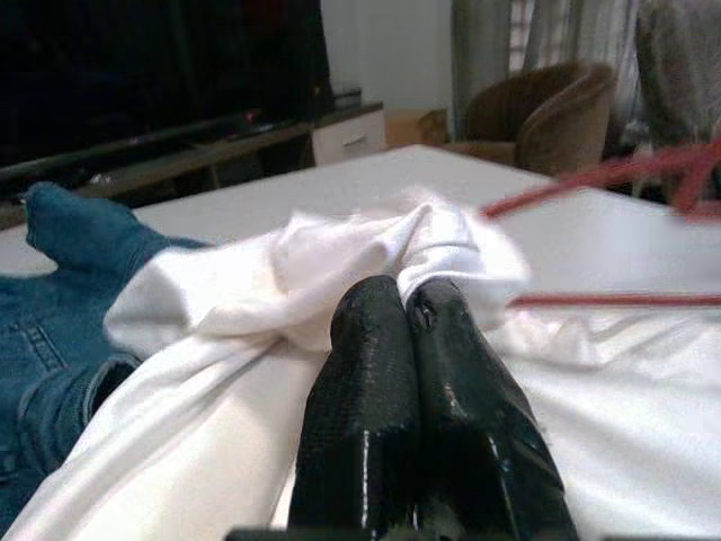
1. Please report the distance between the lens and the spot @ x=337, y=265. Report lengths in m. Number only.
0.126
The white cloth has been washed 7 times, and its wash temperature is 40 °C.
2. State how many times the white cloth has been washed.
7 times
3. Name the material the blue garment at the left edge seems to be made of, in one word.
Denim
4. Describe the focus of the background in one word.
Blurry
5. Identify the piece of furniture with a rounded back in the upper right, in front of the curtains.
A brown armchair
